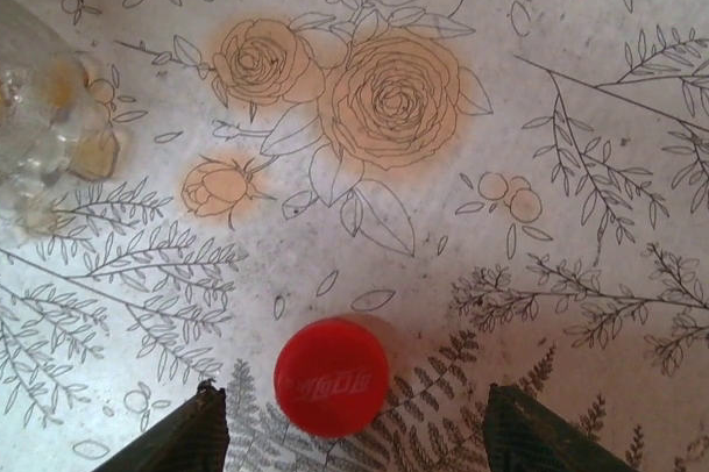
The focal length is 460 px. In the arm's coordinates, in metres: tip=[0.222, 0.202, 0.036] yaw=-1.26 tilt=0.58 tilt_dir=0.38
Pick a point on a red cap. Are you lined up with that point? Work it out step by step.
Red cap: pixel (332, 377)
Where the gripper would land: (359, 395)
Gap right in the image ≈ -0.007 m
Gap up in the image ≈ 0.004 m
Image right, in the arm's axes = (cos(yaw), sin(yaw)) = (cos(-1.26), sin(-1.26)) = (0.306, -0.952)
Image up, in the arm's axes = (-sin(yaw), cos(yaw)) = (0.952, 0.306)
Move = gap right * image right + gap up * image up = -0.007 * (0.306, -0.952) + 0.004 * (0.952, 0.306) = (0.002, 0.008) m
Goal = tip + move = (0.222, 0.202) + (0.002, 0.008) = (0.224, 0.210) m
Length of the move = sqrt(0.002^2 + 0.008^2) = 0.008 m
Lined up (within 0.02 m)? 0.008 < 0.02, so yes
